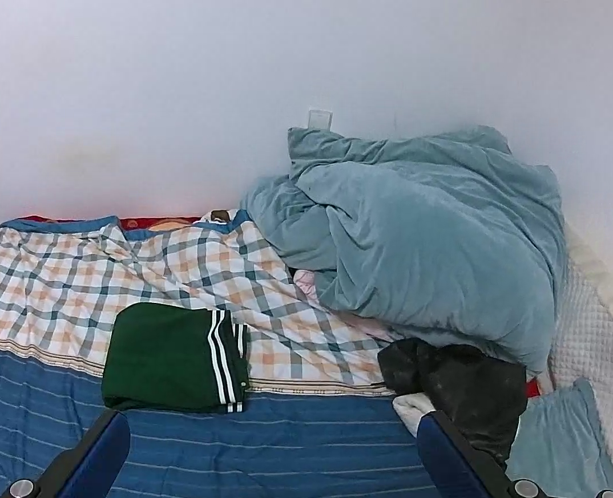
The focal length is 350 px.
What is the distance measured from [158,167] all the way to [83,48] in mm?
521

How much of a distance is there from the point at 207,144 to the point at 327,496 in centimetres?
106.7

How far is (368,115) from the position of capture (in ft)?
3.682

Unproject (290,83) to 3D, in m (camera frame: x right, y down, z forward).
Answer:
(-0.039, -0.535, 1.033)

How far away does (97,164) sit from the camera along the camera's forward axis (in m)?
1.054

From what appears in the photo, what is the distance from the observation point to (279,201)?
3.426 ft

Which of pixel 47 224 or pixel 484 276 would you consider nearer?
pixel 484 276

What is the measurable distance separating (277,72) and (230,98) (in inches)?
6.62

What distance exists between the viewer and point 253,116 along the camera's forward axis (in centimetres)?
107.9

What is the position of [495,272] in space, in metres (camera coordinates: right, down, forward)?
(0.425, 0.035, 0.705)

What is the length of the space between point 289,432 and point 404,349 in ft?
1.122

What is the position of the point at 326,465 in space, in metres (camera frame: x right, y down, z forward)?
(0.049, 0.433, 0.611)

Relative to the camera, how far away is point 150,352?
0.693 m

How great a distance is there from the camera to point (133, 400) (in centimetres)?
61.8

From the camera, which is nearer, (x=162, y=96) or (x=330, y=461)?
(x=330, y=461)

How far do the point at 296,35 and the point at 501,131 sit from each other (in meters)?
0.830

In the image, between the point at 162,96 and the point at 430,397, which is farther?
the point at 162,96

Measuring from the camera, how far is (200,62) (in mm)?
944

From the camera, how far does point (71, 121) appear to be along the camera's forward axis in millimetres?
940

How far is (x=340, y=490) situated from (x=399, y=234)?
0.553m

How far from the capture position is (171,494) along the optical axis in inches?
19.71
